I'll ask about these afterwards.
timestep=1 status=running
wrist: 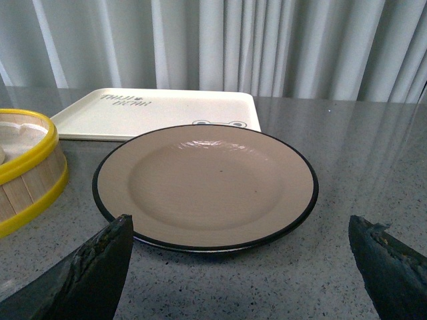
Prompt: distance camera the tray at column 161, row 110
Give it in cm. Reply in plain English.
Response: From the viewpoint of this photo, the tray at column 161, row 110 is 56.9 centimeters away.

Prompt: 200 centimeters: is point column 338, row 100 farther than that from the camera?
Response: No.

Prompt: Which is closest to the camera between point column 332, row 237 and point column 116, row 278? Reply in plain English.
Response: Of point column 332, row 237 and point column 116, row 278, nearest the camera position is point column 116, row 278.

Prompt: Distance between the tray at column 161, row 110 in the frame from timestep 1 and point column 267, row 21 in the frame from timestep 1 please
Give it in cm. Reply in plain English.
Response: Between the tray at column 161, row 110 in the frame from timestep 1 and point column 267, row 21 in the frame from timestep 1, the distance is 30.3 centimeters.

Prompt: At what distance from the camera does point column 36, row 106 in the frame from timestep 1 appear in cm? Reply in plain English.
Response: The depth of point column 36, row 106 in the frame from timestep 1 is 59.8 centimeters.

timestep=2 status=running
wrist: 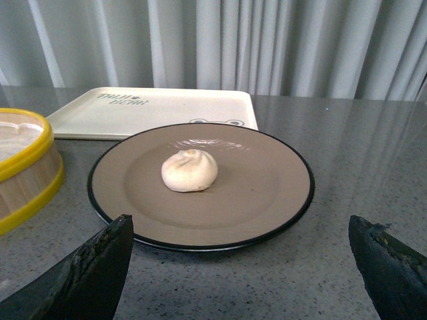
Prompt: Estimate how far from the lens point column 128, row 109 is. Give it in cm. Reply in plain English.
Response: The distance from the camera to point column 128, row 109 comes out to 56.9 centimeters.

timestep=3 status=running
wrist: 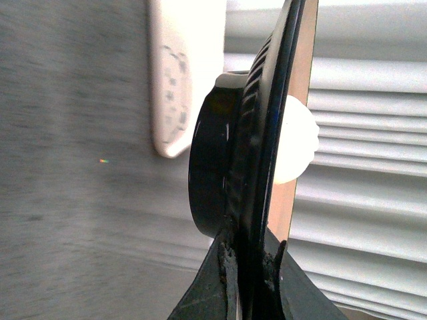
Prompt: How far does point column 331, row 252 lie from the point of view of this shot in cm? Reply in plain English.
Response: The range from the camera to point column 331, row 252 is 61.0 centimeters.

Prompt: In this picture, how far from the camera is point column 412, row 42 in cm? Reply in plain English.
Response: The camera is separated from point column 412, row 42 by 43.6 centimeters.

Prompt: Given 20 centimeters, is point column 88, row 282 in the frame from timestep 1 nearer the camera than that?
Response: Yes.

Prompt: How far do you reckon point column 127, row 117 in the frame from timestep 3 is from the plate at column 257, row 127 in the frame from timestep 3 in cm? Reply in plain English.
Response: Point column 127, row 117 in the frame from timestep 3 and the plate at column 257, row 127 in the frame from timestep 3 are 20.2 centimeters apart.

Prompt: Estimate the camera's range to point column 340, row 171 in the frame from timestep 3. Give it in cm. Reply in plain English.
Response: Judging by eye, point column 340, row 171 in the frame from timestep 3 is 54.9 centimeters from the camera.

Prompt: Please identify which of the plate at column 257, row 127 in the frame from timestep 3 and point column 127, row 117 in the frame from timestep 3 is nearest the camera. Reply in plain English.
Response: Between the plate at column 257, row 127 in the frame from timestep 3 and point column 127, row 117 in the frame from timestep 3, the one that comes first in depth is the plate at column 257, row 127 in the frame from timestep 3.

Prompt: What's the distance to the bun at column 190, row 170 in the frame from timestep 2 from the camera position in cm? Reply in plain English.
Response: Seen from the camera, the bun at column 190, row 170 in the frame from timestep 2 lies at a depth of 26.1 centimeters.

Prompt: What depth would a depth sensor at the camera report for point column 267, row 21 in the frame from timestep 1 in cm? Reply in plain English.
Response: The photo places point column 267, row 21 in the frame from timestep 1 at a depth of 57.5 centimeters.

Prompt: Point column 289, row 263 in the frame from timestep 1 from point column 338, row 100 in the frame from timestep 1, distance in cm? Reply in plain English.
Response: The distance of point column 289, row 263 in the frame from timestep 1 from point column 338, row 100 in the frame from timestep 1 is about 55.4 centimeters.

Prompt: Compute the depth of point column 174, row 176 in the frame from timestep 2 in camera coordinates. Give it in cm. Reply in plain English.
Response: From where the picture was taken, point column 174, row 176 in the frame from timestep 2 is about 26.5 centimeters away.

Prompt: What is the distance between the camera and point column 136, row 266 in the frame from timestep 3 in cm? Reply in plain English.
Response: Point column 136, row 266 in the frame from timestep 3 sits 30.9 centimeters from the camera.

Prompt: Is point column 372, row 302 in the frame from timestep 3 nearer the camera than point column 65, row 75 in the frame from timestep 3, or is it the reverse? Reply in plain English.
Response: Between point column 372, row 302 in the frame from timestep 3 and point column 65, row 75 in the frame from timestep 3, the one more in the foreground is point column 65, row 75 in the frame from timestep 3.

